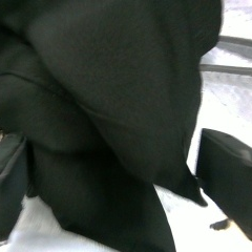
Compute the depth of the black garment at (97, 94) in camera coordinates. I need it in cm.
7.5 cm
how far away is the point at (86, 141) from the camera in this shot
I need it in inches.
3.5 in
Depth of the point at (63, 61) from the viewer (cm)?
7.2 cm
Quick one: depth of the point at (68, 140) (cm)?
8.6 cm
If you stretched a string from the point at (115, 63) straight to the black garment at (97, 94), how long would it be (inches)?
0.5 in
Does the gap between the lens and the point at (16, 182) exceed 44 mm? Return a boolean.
true
